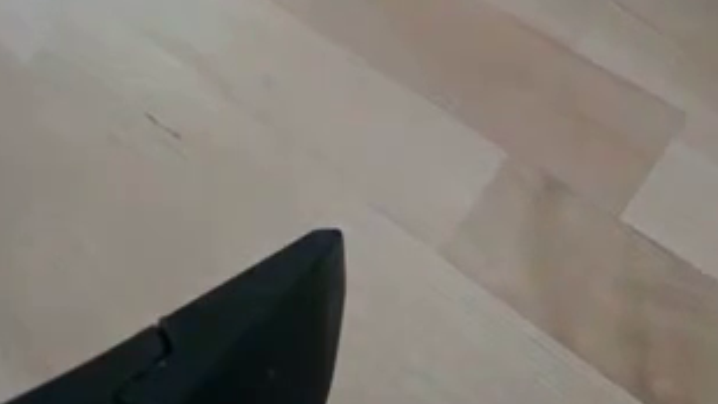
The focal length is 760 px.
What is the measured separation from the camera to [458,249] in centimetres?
28.0

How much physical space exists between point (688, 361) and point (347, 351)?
0.12m

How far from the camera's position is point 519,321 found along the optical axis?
0.867 ft

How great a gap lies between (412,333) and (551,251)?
58 millimetres

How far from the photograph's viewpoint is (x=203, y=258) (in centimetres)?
32.2

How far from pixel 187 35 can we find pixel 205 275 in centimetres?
11.6

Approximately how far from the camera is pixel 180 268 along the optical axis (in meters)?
0.33

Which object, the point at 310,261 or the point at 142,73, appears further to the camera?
the point at 142,73

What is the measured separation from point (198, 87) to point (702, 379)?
9.48 inches

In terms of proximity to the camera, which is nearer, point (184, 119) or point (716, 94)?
point (716, 94)

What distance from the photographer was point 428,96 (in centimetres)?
30.4

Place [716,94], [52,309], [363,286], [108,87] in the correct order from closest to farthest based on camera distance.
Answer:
1. [716,94]
2. [363,286]
3. [52,309]
4. [108,87]

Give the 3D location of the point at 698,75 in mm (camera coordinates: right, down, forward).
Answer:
(125, -46, 262)

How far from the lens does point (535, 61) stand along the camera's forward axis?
290 mm

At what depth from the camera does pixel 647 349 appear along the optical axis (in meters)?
0.24

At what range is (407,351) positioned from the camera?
27.7 centimetres

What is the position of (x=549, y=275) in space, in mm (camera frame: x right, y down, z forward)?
(68, 26, 264)

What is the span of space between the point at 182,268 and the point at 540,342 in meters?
0.15

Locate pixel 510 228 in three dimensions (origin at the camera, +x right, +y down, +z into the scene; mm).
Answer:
(56, 10, 275)

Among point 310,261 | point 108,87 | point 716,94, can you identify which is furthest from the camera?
point 108,87

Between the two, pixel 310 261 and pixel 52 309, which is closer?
pixel 310 261

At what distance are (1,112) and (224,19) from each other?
12.2 centimetres

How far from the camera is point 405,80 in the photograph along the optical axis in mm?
310
